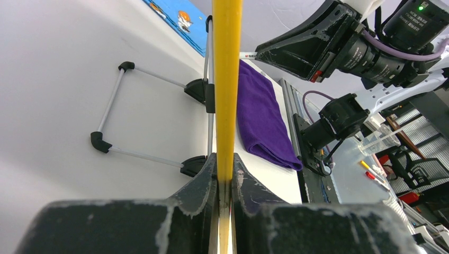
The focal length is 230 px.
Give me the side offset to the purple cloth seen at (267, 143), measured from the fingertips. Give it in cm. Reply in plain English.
I'd say 7.5 cm right.

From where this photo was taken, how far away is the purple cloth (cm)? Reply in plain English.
Its depth is about 42.4 cm.

